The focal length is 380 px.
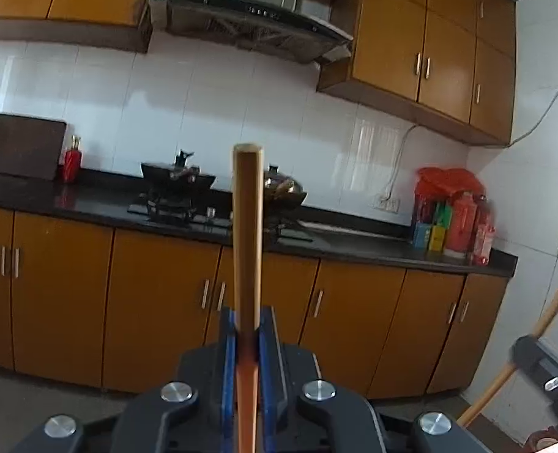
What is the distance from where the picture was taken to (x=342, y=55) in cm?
156.9

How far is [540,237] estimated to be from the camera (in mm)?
1617

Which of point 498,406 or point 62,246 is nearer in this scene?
point 62,246

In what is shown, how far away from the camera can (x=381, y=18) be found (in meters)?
1.527

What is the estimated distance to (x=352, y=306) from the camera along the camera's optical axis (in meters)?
1.500

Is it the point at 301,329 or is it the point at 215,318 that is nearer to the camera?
the point at 215,318

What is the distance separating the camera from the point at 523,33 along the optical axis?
67.93 inches

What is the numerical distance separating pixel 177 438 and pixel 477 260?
2.019 meters

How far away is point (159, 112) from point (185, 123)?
0.136 m

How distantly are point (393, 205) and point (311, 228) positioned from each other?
2.003 ft

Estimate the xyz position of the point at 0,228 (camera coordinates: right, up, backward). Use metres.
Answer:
(-0.976, -0.008, -1.061)

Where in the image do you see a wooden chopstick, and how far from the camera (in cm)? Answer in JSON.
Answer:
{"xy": [248, 257], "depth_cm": 9.6}

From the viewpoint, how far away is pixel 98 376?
4.160ft

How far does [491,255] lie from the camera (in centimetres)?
188.1

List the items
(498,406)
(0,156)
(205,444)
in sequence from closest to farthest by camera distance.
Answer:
1. (205,444)
2. (0,156)
3. (498,406)

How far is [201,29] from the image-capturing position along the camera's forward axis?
1533mm

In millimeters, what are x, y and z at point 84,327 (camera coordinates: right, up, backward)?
(-709, -377, -1217)

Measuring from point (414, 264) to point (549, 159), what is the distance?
3.288 ft
